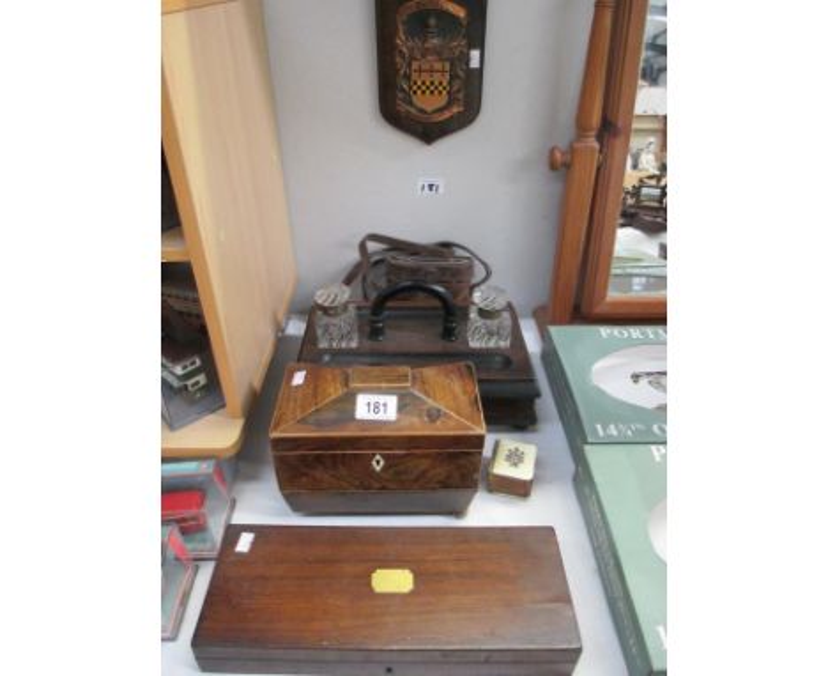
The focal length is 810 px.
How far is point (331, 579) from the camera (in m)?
0.864
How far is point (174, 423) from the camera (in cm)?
94.8
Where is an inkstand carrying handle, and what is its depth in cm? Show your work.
Pixel: (406, 289)
Endpoints: (372, 310), (455, 307)
Apparent span = √((455 − 372)² + (310 − 307)²) = 83 px
Actual span ≈ 10.8 cm
Distance from the camera = focal length × actual span / apparent span = 810 × 10.8 / 83 = 105.4 cm
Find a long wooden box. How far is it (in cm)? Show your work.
Pixel: (377, 446)
Endpoints: (271, 439), (483, 439)
Apparent span = 483 − 271 = 212 px
Actual span ≈ 23.8 cm
Distance from the camera = focal length × actual span / apparent span = 810 × 23.8 / 212 = 90.9 cm
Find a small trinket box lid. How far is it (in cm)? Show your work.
Pixel: (512, 468)
Endpoints: (506, 492), (517, 441)
Apparent span = √((517 − 506)² + (492 − 441)²) = 52 px
Actual span ≈ 6.3 cm
Distance from the camera = focal length × actual span / apparent span = 810 × 6.3 / 52 = 98.1 cm
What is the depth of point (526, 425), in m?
1.072
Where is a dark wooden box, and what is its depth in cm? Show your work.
Pixel: (432, 349)
Endpoints: (308, 319), (536, 384)
Apparent span = √((536 − 308)² + (384 − 319)²) = 237 px
Actual span ≈ 30.6 cm
Distance from the camera = focal length × actual span / apparent span = 810 × 30.6 / 237 = 104.6 cm
